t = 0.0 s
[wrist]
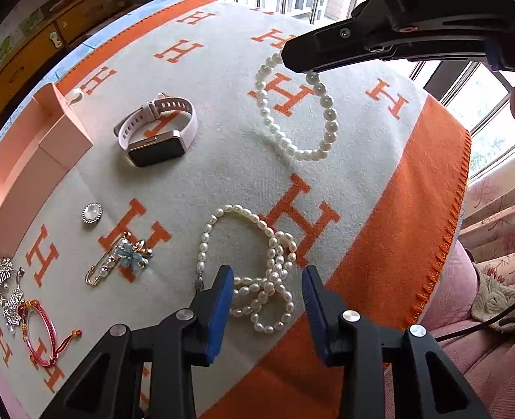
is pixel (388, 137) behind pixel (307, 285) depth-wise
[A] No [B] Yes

[B]

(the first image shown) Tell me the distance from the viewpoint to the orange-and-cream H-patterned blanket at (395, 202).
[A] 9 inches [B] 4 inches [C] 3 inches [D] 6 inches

[D]

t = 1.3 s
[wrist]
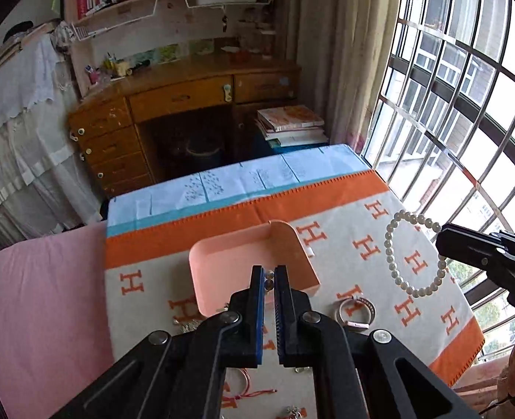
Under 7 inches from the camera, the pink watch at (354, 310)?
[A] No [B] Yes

[A]

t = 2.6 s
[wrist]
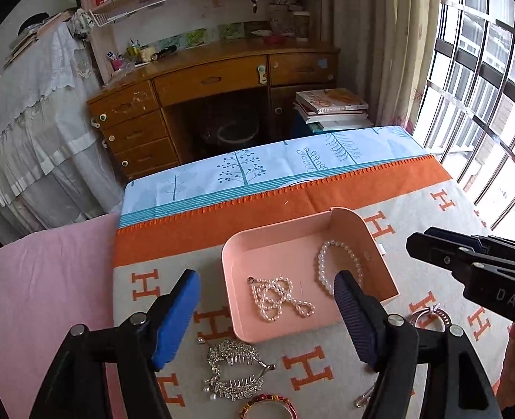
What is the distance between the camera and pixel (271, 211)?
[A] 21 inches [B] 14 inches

[B]

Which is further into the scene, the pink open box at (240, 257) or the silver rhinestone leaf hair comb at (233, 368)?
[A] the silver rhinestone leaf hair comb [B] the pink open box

[B]

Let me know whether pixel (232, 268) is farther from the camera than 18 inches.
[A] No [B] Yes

[A]

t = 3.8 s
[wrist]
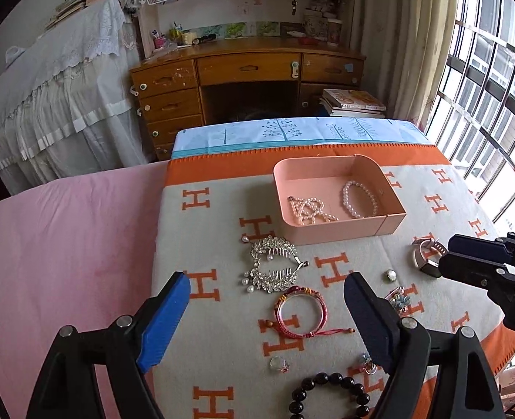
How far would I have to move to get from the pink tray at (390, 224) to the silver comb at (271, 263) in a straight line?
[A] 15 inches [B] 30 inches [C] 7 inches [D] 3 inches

[C]

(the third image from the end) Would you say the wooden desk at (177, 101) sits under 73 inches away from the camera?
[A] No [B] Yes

[B]

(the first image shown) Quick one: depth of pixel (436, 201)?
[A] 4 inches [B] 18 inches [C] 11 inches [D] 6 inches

[D]

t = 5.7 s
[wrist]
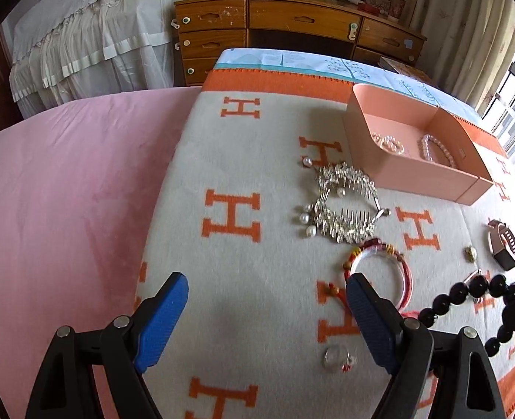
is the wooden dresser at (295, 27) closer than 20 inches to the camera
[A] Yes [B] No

[B]

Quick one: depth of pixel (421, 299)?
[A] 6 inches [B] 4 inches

[A]

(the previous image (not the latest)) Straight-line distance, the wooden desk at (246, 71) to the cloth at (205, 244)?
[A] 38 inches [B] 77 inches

[A]

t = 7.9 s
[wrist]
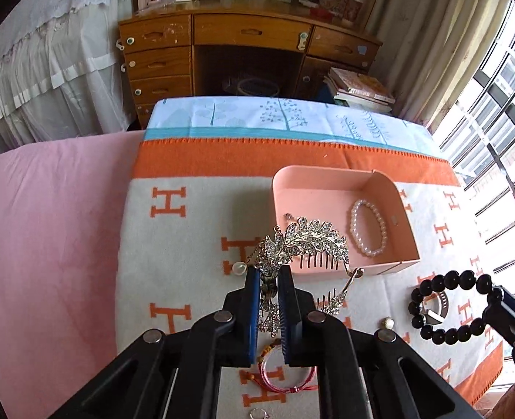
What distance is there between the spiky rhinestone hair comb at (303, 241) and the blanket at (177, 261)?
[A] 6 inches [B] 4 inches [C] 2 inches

[A]

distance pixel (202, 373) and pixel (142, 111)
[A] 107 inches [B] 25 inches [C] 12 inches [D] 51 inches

[D]

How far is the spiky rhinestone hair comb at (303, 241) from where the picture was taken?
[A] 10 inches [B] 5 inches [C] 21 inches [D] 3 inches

[B]

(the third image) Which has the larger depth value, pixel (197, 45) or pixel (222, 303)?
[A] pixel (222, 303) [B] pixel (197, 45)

[B]

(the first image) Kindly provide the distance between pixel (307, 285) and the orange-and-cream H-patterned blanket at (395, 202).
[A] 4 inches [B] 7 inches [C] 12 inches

[A]

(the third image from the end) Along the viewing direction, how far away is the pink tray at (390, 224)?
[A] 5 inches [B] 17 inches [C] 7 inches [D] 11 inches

[D]

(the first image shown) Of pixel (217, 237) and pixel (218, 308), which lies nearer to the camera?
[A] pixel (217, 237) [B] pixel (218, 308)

[B]

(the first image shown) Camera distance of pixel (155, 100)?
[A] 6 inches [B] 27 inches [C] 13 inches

[A]

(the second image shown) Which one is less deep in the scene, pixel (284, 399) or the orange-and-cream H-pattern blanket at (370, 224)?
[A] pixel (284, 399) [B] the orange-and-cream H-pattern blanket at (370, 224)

[A]

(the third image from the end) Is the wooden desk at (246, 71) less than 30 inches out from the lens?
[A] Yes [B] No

[B]

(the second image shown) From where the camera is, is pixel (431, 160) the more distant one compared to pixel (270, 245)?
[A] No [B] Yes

[B]

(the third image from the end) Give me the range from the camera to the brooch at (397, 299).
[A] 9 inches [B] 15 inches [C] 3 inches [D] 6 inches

[A]

